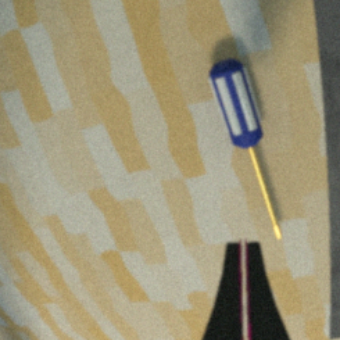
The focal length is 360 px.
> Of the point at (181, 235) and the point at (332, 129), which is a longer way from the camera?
The point at (181, 235)
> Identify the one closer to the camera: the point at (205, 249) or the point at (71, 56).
The point at (71, 56)
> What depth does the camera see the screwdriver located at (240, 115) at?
Roughly 16.7 cm
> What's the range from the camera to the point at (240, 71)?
Roughly 16.0 cm
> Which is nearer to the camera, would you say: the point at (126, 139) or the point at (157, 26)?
The point at (157, 26)
